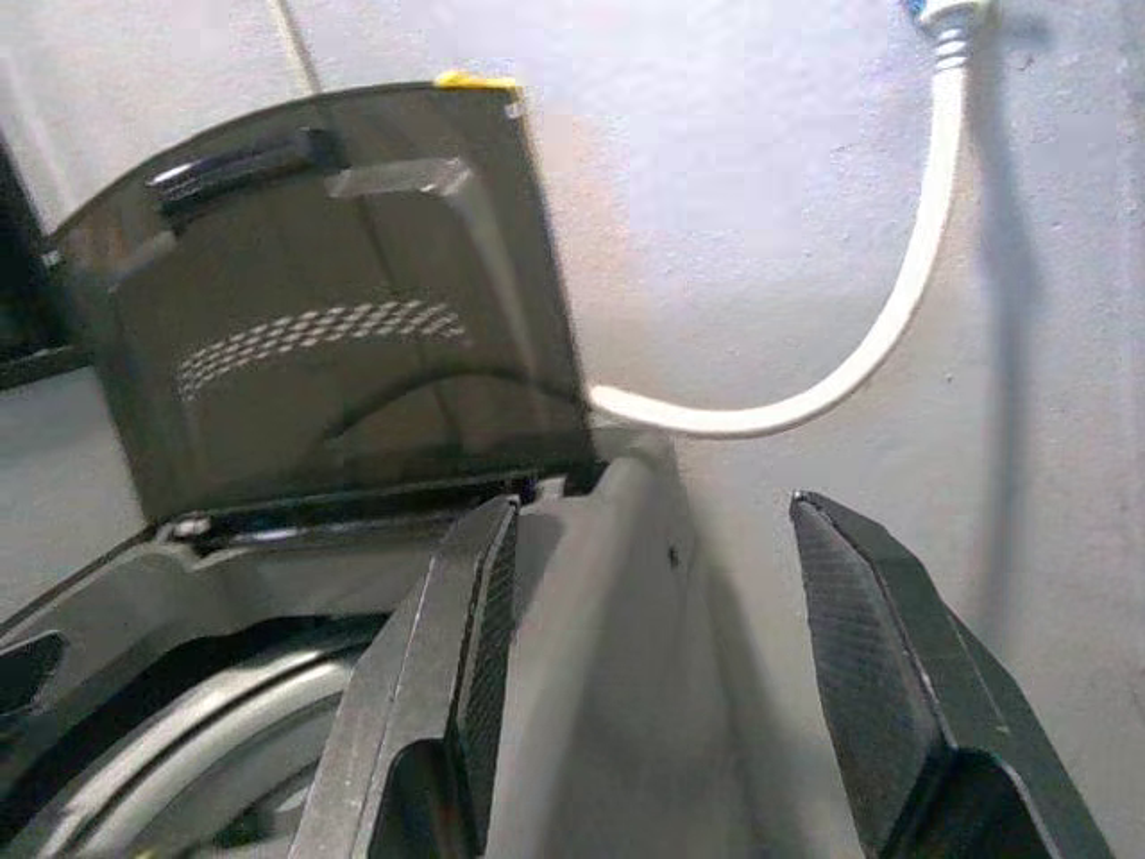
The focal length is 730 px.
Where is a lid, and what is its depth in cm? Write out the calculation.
Location: (315, 296)
Opposite edges: (276, 107), (355, 489)
Apparent span = √((355 − 276)² + (489 − 107)²) = 390 px
True span ≈ 28.8 cm
Depth = focal length × true span / apparent span = 730 × 28.8 / 390 = 53.9 cm
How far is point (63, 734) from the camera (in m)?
0.53
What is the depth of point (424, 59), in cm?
61.3
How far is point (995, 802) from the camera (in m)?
0.06
